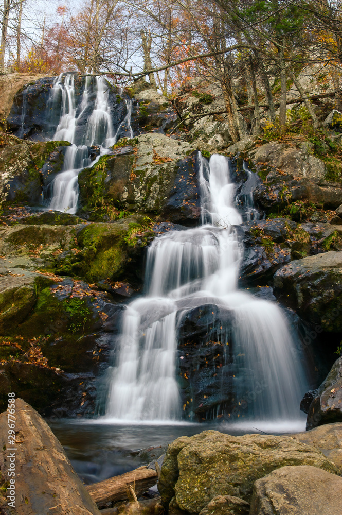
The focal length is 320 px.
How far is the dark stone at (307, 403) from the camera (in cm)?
498.0
